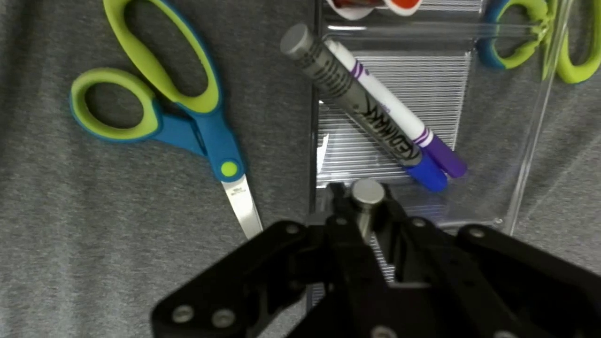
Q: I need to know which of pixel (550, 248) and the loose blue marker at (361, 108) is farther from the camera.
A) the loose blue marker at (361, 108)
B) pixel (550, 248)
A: B
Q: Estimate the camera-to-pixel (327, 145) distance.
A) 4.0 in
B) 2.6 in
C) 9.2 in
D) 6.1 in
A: C
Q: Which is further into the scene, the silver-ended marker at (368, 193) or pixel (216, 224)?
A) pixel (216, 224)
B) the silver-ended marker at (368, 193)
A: A
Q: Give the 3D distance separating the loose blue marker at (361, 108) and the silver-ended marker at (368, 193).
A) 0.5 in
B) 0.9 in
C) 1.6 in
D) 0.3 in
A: C
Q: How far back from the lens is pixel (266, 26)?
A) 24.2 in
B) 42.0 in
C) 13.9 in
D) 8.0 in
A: D
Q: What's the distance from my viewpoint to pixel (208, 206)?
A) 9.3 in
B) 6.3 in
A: A
